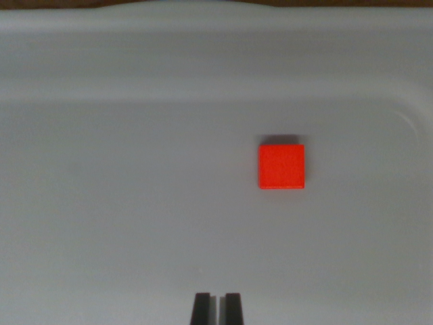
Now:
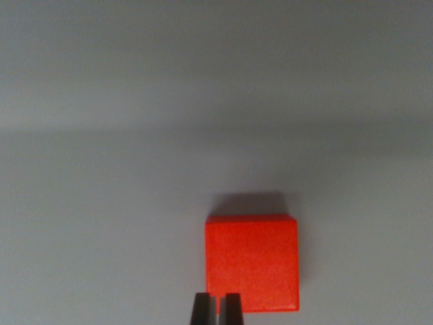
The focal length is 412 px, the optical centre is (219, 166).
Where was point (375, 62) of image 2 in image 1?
[343, 70]
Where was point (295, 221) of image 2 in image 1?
[303, 145]
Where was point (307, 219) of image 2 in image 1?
[308, 148]
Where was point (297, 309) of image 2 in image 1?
[303, 187]
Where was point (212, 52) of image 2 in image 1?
[262, 64]
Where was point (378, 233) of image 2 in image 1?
[344, 156]
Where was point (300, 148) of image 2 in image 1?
[305, 112]
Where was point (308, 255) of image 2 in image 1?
[309, 166]
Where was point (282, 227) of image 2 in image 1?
[297, 148]
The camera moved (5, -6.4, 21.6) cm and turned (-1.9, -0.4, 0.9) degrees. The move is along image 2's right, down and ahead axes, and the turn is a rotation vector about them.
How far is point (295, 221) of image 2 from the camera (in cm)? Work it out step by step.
Same point in image 1: (303, 145)
Lens distortion: small
With the camera's turn undone = (303, 145) rotated by (1.9, 0.4, -0.9) degrees = (306, 130)
Parallax in y = 130 - 221 = -91 px
Pixels from centre = 130 - 166 = -36 px
Depth = (focal length * move down - pixels from centre * move ahead) / parallax = (412 * (-6.4) - (-36) * 21.6) / (-91) = (-2636.8 - (-777.6)) / (-91) = -1859.2 / (-91) = 20.4 cm
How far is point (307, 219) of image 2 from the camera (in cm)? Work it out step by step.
Same point in image 1: (308, 148)
Lens distortion: small
With the camera's turn undone = (308, 148) rotated by (1.9, 0.4, -0.9) degrees = (311, 133)
Parallax in y = 133 - 219 = -86 px
Pixels from centre = 133 - 166 = -33 px
Depth = (focal length * move down - pixels from centre * move ahead) / parallax = (412 * (-6.4) - (-33) * 21.6) / (-86) = (-2636.8 - (-712.8)) / (-86) = -1924 / (-86) = 22.4 cm
